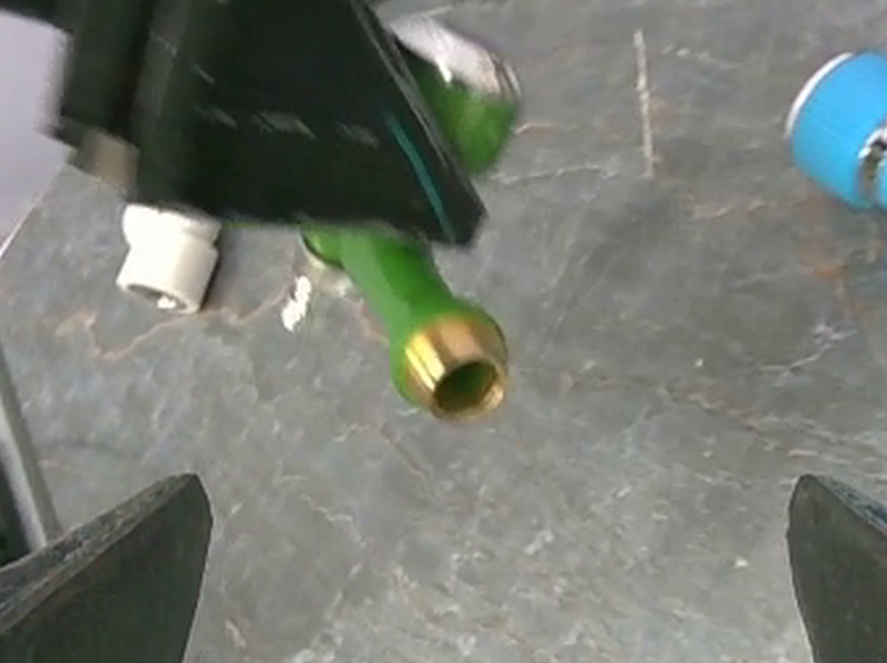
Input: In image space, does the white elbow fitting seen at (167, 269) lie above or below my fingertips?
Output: Above.
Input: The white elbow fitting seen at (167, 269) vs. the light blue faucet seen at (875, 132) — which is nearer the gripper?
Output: The light blue faucet.
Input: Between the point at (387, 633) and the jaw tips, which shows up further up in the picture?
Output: The jaw tips.
